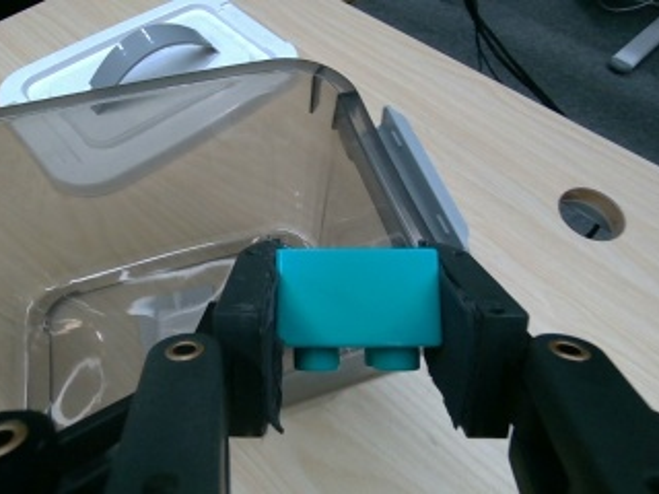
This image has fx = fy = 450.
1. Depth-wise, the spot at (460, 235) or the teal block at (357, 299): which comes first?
teal block at (357, 299)
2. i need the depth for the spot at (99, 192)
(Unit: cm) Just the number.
25.6
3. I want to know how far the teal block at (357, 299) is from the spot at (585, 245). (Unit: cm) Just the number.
30.7
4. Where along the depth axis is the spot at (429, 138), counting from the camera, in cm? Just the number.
38.2
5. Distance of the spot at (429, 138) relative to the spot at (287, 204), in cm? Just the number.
14.8
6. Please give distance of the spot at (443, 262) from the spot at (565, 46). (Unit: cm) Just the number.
171.9
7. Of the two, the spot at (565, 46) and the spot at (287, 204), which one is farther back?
spot at (565, 46)
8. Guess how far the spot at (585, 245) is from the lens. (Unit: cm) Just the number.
33.5
